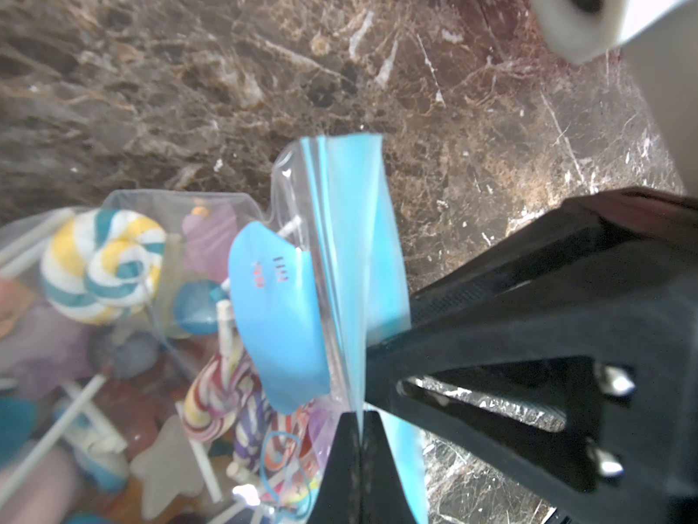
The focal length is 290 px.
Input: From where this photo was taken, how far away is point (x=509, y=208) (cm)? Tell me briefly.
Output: Along the camera's viewing axis, point (x=509, y=208) is 18.3 cm out.
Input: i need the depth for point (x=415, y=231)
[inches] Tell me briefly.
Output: The camera sees point (x=415, y=231) at a depth of 5.8 in.
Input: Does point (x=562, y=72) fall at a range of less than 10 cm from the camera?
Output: No
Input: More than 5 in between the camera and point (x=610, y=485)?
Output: No
